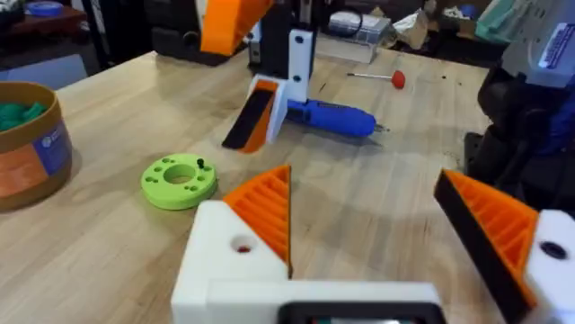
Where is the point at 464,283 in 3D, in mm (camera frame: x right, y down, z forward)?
(180, 119, 329)

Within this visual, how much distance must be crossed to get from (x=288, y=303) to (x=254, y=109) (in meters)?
0.206

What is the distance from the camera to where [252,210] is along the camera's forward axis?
151 millimetres

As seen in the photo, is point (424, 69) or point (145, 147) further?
point (424, 69)

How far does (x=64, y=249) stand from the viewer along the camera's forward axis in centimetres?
32.9

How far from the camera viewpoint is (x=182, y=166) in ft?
1.373

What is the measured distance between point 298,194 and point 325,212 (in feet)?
0.141

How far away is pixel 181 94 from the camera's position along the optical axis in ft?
2.002

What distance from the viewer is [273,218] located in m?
0.146

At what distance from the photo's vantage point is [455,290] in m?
0.323

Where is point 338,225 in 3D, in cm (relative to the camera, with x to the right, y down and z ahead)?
(6.2, 7.0, 37.9)

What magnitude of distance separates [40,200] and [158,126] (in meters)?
0.193

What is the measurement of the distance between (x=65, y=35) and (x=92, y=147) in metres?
1.551

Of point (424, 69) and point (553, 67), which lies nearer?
point (553, 67)

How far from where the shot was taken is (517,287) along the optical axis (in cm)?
10.4

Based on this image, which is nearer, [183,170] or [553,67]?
[553,67]

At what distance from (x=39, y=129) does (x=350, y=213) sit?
0.354m

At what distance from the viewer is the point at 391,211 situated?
1.326 ft

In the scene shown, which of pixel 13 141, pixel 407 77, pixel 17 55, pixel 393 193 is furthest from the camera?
pixel 17 55

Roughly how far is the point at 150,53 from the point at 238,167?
18.85 inches

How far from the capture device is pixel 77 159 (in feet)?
1.452

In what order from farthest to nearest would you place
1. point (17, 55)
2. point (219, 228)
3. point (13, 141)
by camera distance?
1. point (17, 55)
2. point (13, 141)
3. point (219, 228)

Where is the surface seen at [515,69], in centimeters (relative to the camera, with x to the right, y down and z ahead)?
(25.2, -10.4, 35.8)
